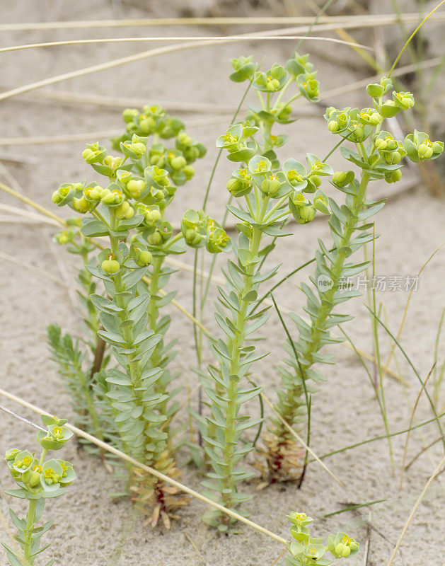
A ruler laid along the thick stem at <237, 355> would read about 176mm.
Side to side, the width of the thick stem at <237, 355> is about 5mm.
The dry grass blade at <410, 425> lies at roughly 588mm from the camera.
The thick stem at <237, 355> lies at roughly 520mm from the camera.
